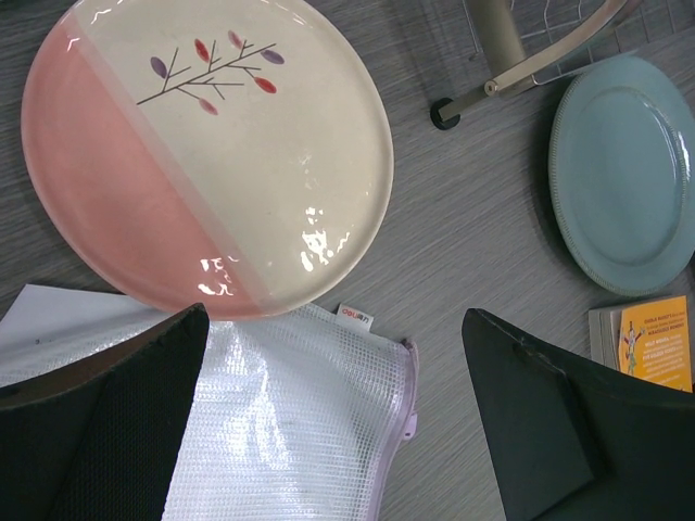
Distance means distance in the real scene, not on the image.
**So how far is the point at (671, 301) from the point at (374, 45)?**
Approximately 37.6 cm.

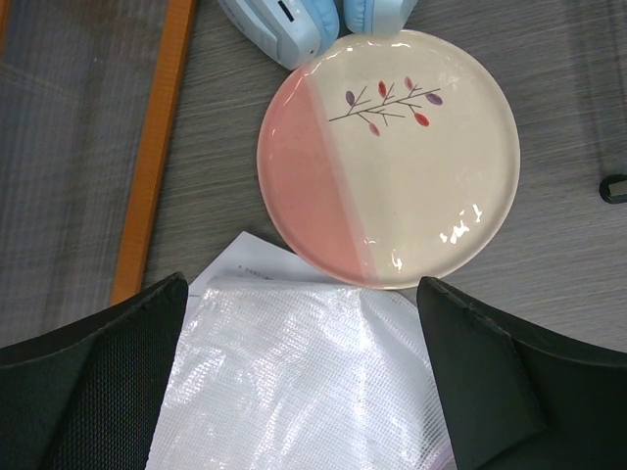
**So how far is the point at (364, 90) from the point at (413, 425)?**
Approximately 27.9 cm.

